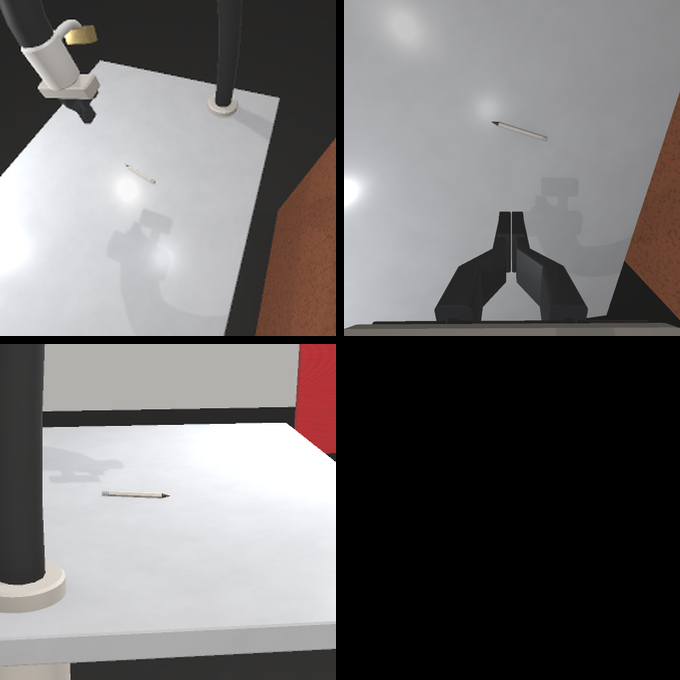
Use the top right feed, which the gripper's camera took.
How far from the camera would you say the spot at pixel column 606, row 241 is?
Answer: 444 mm
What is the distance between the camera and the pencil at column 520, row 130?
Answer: 317 mm
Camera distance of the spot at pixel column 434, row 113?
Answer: 293 mm
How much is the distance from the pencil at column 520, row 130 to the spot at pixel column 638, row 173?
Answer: 268 mm
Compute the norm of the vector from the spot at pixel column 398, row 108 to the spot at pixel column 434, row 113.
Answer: 50 mm
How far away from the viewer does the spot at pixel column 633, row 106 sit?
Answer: 347 mm
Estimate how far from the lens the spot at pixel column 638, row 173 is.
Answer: 397 mm
